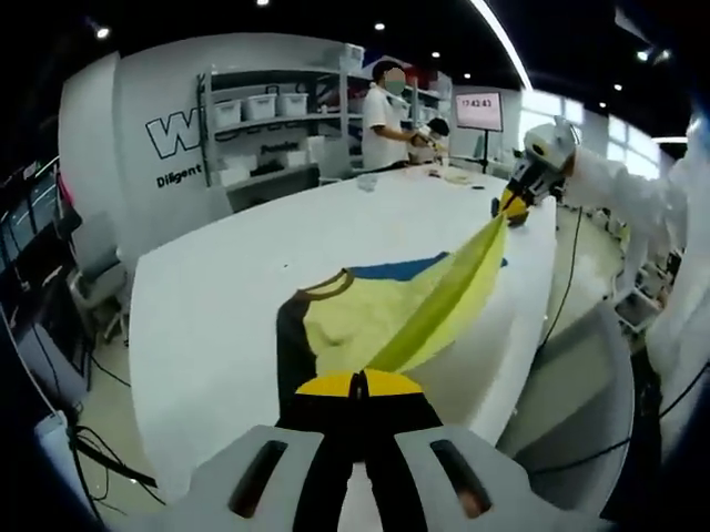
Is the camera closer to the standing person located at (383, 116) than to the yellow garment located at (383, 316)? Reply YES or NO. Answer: NO
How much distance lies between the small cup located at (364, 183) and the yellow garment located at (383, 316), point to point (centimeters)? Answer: roughly 93.7 cm
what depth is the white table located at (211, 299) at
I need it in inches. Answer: roughly 18.8 in
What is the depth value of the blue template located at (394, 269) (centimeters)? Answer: roughly 56.2 cm
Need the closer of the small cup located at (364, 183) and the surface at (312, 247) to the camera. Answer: the surface at (312, 247)
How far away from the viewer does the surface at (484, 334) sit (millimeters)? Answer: roughly 382 mm
